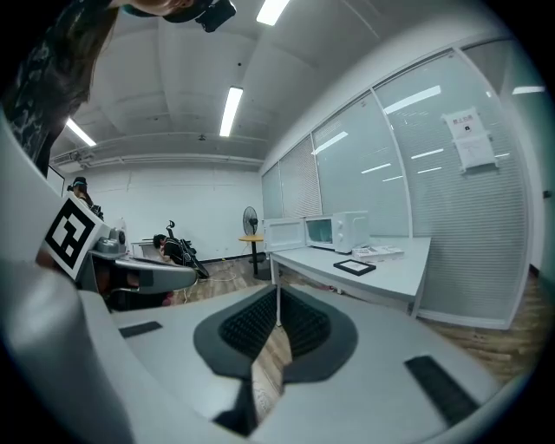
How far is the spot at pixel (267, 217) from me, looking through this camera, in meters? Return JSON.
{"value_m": 3.52}

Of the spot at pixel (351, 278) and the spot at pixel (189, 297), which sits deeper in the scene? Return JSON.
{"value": "spot at pixel (189, 297)"}

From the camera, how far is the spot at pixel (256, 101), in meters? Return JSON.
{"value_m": 2.22}

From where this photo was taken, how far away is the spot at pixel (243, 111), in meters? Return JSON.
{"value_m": 2.43}

